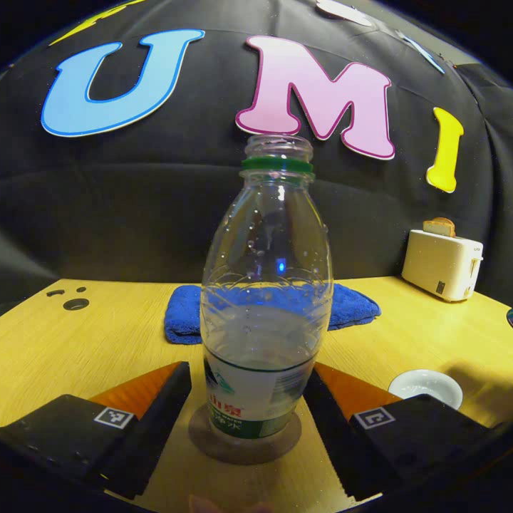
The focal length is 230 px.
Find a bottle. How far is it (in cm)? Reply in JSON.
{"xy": [263, 313], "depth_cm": 9.1}
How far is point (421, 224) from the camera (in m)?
0.45
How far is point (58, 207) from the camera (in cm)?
32.6
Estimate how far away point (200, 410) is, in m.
0.17
